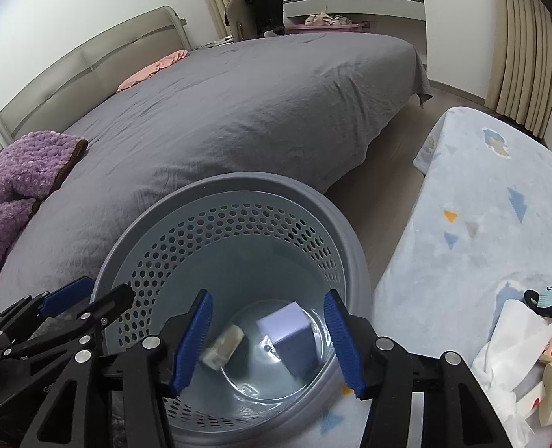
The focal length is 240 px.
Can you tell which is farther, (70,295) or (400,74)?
(400,74)

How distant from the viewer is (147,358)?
0.062 metres

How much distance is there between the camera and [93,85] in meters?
1.337

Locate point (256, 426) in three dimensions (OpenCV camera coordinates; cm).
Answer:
(-1.0, 11.7, 10.4)

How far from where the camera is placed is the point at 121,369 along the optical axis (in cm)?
6.0

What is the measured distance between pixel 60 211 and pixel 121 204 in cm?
19.0

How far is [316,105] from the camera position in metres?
0.449

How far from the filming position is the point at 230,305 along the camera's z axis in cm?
40.3

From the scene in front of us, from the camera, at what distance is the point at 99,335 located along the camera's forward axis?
99 millimetres

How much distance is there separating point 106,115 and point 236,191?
3.505 feet

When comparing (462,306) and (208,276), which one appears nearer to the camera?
(462,306)

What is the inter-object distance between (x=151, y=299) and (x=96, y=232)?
0.124 m

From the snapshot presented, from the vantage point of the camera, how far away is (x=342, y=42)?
0.685m

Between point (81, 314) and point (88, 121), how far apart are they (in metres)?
1.494

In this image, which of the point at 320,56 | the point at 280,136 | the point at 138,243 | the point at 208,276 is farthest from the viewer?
the point at 320,56

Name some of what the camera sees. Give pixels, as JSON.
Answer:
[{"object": "table", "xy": [484, 215]}]

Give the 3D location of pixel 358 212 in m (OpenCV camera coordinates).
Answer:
(0.285, -0.041, 0.803)

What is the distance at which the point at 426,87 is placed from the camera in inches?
32.02
